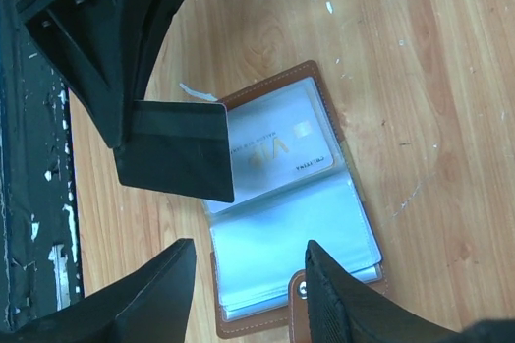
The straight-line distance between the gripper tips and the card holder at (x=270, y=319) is 0.103 metres.
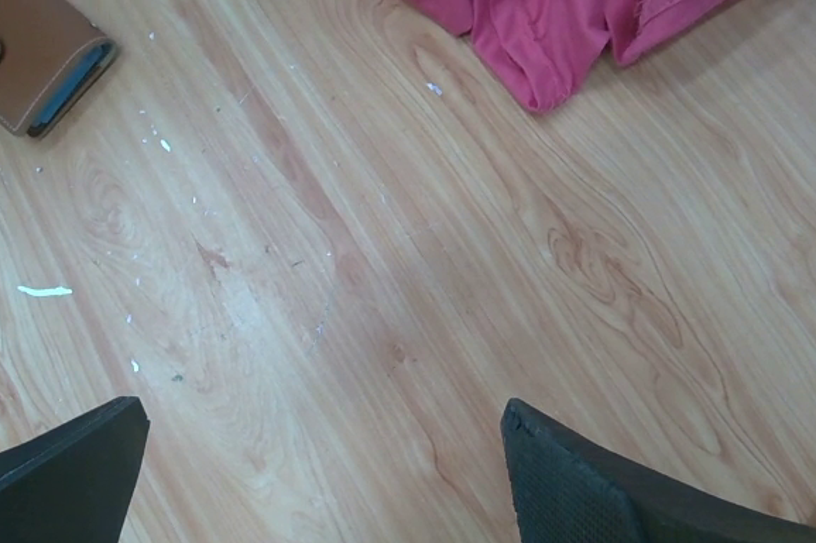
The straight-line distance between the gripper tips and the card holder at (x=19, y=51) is 0.324 metres.
